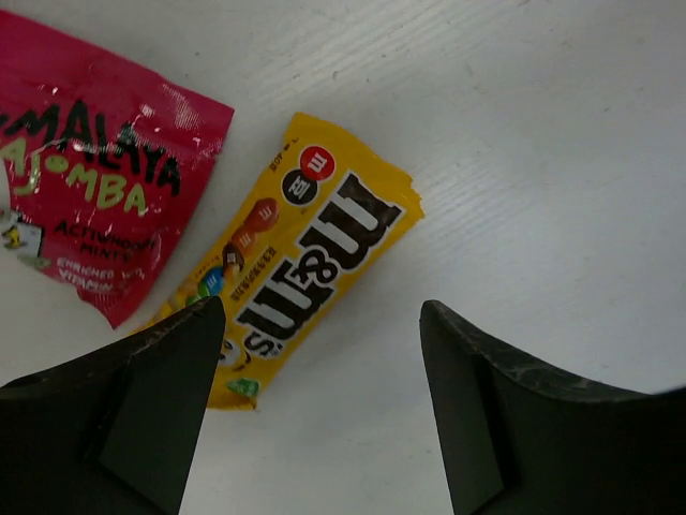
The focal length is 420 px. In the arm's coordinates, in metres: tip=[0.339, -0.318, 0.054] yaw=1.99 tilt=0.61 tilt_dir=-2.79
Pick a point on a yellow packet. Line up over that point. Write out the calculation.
Yellow packet: at (327, 208)
Spot straight below the gripper: (319, 293)
Error right in the image: about 0.003 m
Error up in the image: about 0.034 m
Image right, in the arm's axes = (cos(yaw), sin(yaw)) = (cos(1.99), sin(1.99)) = (-0.407, 0.913)
Image up, in the arm's axes = (-sin(yaw), cos(yaw)) = (-0.913, -0.407)
Move = error right * image right + error up * image up = 0.003 * (-0.407, 0.913) + 0.034 * (-0.913, -0.407) = (-0.032, -0.011) m
New position = tip + move = (0.339, -0.318) + (-0.032, -0.011) = (0.307, -0.329) m
Length of the move = sqrt((-0.032)^2 + (-0.011)^2) = 0.034 m
Lined up already (within 0.02 m)? 0.034 >= 0.02, so no
